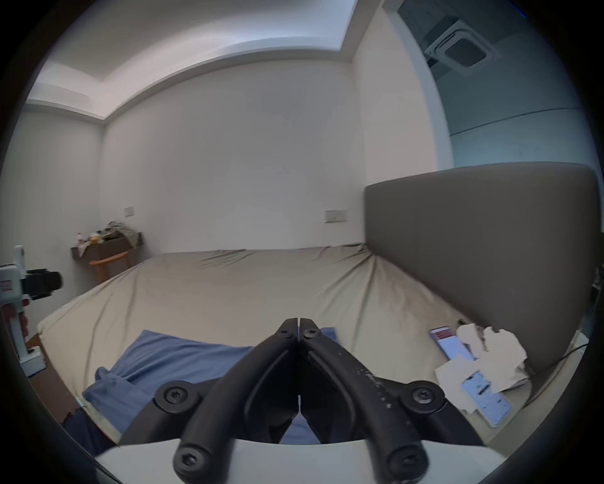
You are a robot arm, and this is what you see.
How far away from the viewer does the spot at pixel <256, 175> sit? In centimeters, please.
136.6 cm.
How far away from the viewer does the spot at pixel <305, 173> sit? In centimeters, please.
137.8 cm.
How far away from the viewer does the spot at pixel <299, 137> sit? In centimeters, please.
131.3 cm.
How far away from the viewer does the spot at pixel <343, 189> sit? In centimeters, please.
141.1 cm.
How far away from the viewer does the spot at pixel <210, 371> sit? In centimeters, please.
32.8 cm.
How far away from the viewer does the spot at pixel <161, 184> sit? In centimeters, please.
132.4 cm.
